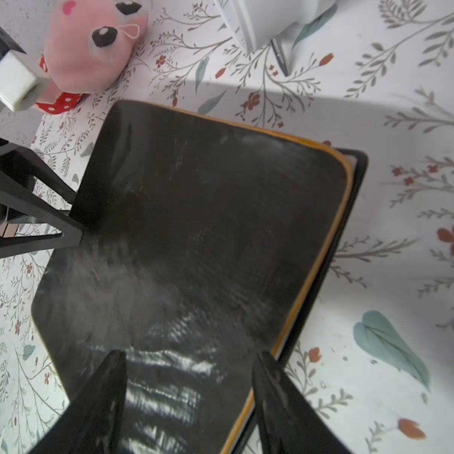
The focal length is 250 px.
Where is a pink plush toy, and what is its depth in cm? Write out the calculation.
Position in the image: (97, 29)
Edge pixels: (45, 46), (129, 55)
Size in pixels = √((129 − 45)² + (55 − 46)²) = 84 px
True size ≈ 9.1 cm
Distance = focal length × true size / size in pixels = 250 × 9.1 / 84 = 27.1 cm
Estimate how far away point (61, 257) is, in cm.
23.4
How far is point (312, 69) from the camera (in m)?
0.172
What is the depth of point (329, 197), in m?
0.111
